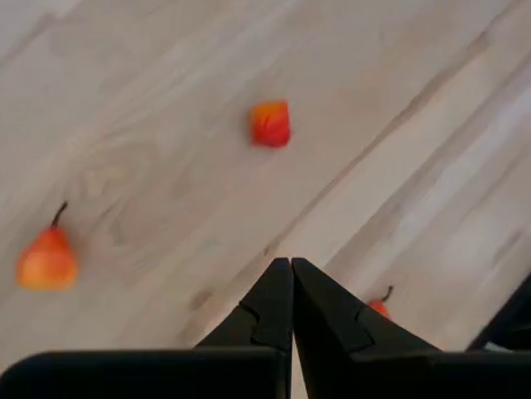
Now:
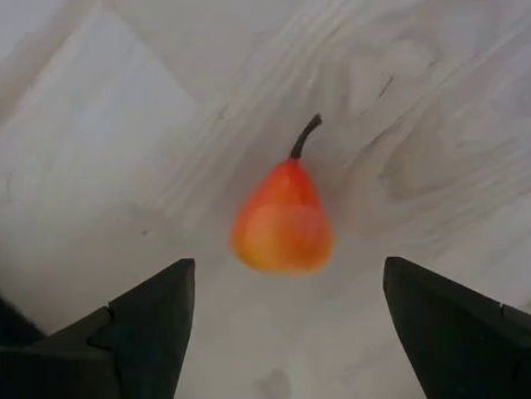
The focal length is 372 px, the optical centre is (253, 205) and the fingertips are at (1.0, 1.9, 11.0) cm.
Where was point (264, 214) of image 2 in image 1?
[34, 256]
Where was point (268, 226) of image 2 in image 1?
[36, 263]
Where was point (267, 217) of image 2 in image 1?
[35, 258]
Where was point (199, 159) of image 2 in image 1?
out of view
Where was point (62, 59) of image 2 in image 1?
out of view
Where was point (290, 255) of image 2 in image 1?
[50, 277]
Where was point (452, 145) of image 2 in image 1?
[145, 214]
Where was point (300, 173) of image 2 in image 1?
[57, 233]
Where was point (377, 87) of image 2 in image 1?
[101, 186]
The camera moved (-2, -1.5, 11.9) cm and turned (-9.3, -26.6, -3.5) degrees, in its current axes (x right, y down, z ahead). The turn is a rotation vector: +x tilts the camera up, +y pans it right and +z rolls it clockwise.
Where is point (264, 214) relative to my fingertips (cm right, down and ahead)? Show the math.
Match in image 1: (34, 256)
Lens distortion: small, but the parallax is too slight for a reliable depth
Depth by eye: about 10.9 cm
Right of the camera = (x - centre x) * depth / focal length = (264 - 253) * 10.9 / 372 = 0.3 cm
Down from the camera = (y - centre y) * depth / focal length = (214 - 205) * 10.9 / 372 = 0.3 cm
From the fingertips = (right, down, depth) - fingertips = (0.3, 0.3, 10.9) - (1.0, 1.9, 11.0) = (-0.7, -1.6, -0.1) cm
Between the fingers? maybe
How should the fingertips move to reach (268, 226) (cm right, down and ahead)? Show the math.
Match in image 1: (36, 263)
Lens distortion: small, but the parallax is too slight for a reliable depth
Depth by eye: about 10.8 cm
Right of the camera = (x - centre x) * depth / focal length = (268 - 253) * 10.8 / 372 = 0.4 cm
Down from the camera = (y - centre y) * depth / focal length = (226 - 205) * 10.8 / 372 = 0.6 cm
From the fingertips = (right, down, depth) - fingertips = (0.4, 0.6, 10.8) - (1.0, 1.9, 11.0) = (-0.6, -1.3, -0.2) cm
Between the fingers? maybe
